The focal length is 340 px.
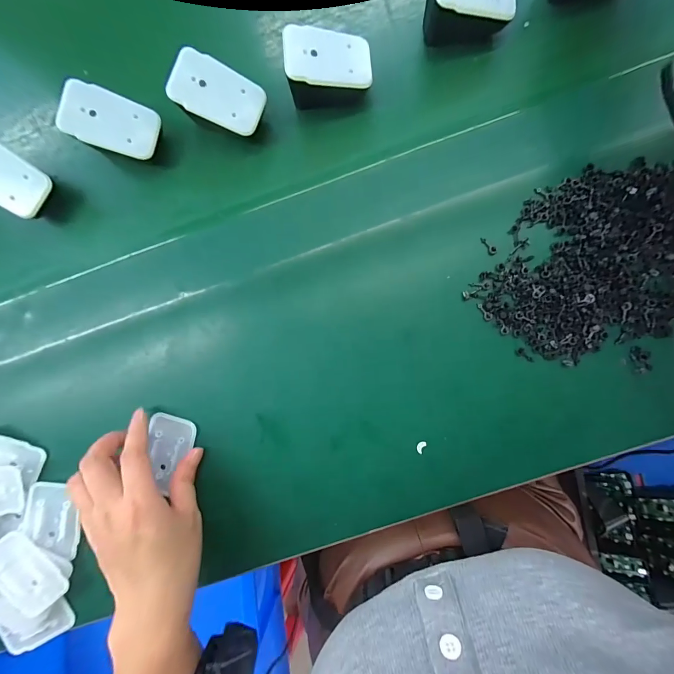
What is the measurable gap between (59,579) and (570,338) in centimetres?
47.3

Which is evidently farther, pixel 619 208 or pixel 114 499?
pixel 619 208

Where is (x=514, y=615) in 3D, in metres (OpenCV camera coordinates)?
(0.102, 0.160, 0.184)

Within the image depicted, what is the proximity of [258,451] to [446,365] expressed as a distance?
0.595 ft

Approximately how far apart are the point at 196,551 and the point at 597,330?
1.188 feet

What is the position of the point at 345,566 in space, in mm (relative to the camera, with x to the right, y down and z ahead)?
(9, 229, 327)

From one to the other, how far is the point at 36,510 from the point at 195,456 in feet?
0.477

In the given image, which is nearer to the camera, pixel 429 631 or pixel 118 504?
pixel 429 631

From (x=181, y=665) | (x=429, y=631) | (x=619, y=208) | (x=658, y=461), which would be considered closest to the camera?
(x=429, y=631)

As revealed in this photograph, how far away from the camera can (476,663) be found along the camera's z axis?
0.170 metres

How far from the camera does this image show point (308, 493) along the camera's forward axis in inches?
11.34

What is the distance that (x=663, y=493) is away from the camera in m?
0.436

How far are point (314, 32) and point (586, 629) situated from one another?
426 mm

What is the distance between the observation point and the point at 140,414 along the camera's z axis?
0.950 ft

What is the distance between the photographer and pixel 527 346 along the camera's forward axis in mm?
280

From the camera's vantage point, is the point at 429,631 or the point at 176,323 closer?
the point at 429,631

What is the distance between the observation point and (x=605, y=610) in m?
0.170

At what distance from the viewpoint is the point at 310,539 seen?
280mm

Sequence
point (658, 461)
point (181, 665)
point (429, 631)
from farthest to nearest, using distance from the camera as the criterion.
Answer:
point (658, 461)
point (181, 665)
point (429, 631)

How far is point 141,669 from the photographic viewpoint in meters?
0.220

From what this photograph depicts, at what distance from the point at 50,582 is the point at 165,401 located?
175 millimetres

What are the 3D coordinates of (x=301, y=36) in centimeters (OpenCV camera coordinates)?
(-2.6, -22.5, 26.7)

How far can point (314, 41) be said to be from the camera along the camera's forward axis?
269 mm
